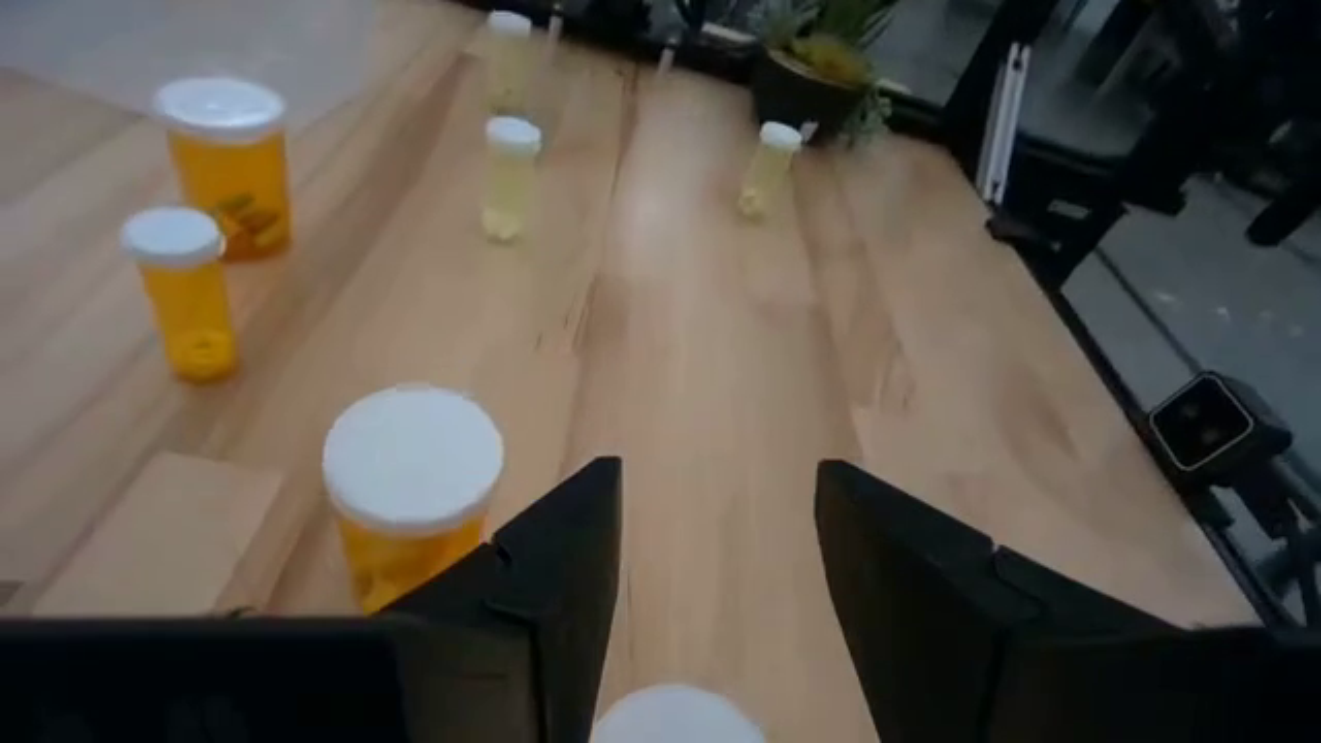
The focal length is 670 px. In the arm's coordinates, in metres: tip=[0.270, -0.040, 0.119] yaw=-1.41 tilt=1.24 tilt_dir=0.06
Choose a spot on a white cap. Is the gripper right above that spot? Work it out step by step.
White cap: pixel (415, 446)
Going straight down, the gripper lands at: (634, 675)
Error right in the picture ≈ -0.061 m
Error up in the picture ≈ 0.048 m
Picture right, in the arm's axes = (cos(yaw), sin(yaw)) = (cos(-1.41), sin(-1.41)) = (0.160, -0.987)
Picture up, in the arm's axes = (-sin(yaw), cos(yaw)) = (0.987, 0.160)
Move = error right * picture right + error up * picture up = -0.061 * (0.160, -0.987) + 0.048 * (0.987, 0.160) = (0.038, 0.068) m
Goal = tip + move = (0.270, -0.040) + (0.038, 0.068) = (0.308, 0.028) m
Length of the move = sqrt(0.038^2 + 0.068^2) = 0.078 m
Lined up (within 0.02 m)? 0.078 >= 0.02, so no
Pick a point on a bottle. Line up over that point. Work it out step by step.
Bottle: pixel (172, 240)
Going straight down, the gripper lands at: (634, 675)
Error right in the picture ≈ -0.155 m
Error up in the picture ≈ 0.115 m
Picture right, in the arm's axes = (cos(yaw), sin(yaw)) = (cos(-1.41), sin(-1.41)) = (0.160, -0.987)
Picture up, in the arm's axes = (-sin(yaw), cos(yaw)) = (0.987, 0.160)
Move = error right * picture right + error up * picture up = -0.155 * (0.160, -0.987) + 0.115 * (0.987, 0.160) = (0.089, 0.171) m
Goal = tip + move = (0.270, -0.040) + (0.089, 0.171) = (0.359, 0.131) m
Length of the move = sqrt(0.089^2 + 0.171^2) = 0.193 m
Lined up to begin with (within 0.02 m)? 0.193 >= 0.02, so no
